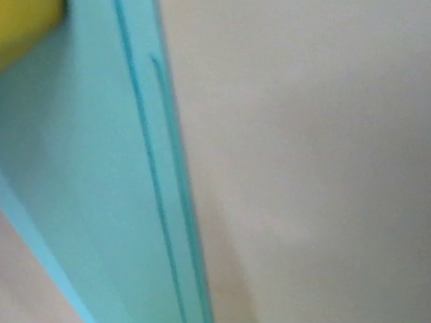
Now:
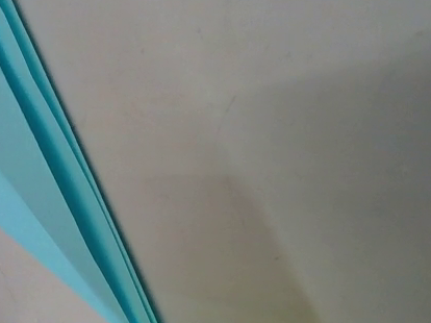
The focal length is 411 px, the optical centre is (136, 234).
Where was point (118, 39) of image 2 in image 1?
[339, 247]
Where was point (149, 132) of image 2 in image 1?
out of view
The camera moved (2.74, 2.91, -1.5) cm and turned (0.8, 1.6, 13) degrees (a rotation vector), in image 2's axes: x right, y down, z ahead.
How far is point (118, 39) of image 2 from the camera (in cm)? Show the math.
Match in image 1: (339, 247)
Lens distortion: small
Without the rotation = (339, 247) rotated by (-0.8, -1.6, -13) degrees = (323, 208)
Shift in x = 323 - 118 = 205 px
Pixels from centre = 323 - 136 = 187 px
Depth = (focal length * move right - pixels from centre * move ahead) / shift = (411 * 2.74 - 187 * (-1.5)) / 205 = (1126.14 - (-280.5)) / 205 = 1406.64 / 205 = 6.9 cm
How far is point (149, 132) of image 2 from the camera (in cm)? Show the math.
Match in image 1: out of view, so can't triangulate
Estimated depth ≈ 7.3 cm
